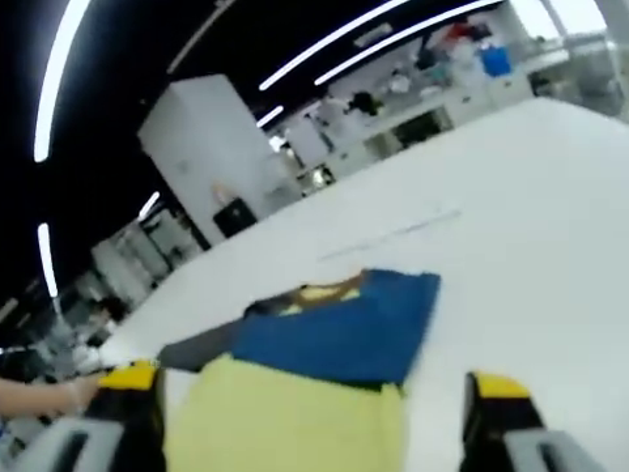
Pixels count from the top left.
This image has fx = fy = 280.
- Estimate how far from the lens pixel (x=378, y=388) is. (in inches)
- 8.4 in
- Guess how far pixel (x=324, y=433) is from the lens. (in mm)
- 200 mm
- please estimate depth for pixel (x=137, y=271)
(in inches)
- 211.3 in
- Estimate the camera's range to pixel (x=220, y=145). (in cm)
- 281.2 cm
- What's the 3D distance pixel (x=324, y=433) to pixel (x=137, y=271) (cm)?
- 661.8 cm
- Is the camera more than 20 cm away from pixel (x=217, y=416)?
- yes
